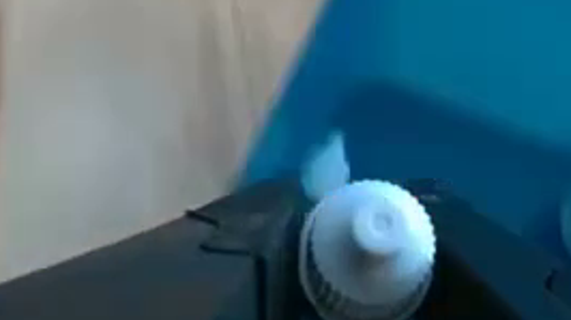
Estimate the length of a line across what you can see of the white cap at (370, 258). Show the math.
Real size: about 1.6 cm
Edge pixels: (302, 254), (432, 263)
Size in pixels = sqrt((432 - 302)^2 + (263 - 254)^2) = 130 px
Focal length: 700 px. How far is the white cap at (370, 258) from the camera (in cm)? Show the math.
Distance from the camera = focal length * real size / size in pixels = 700 * 1.6 / 130 = 8.6 cm
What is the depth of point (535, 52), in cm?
21.5
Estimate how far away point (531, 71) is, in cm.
22.0
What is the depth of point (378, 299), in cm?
8.2
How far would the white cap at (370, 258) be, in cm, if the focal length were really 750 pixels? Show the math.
Distance from the camera = focal length * real size / size in pixels = 750 * 1.6 / 130 = 9.2 cm
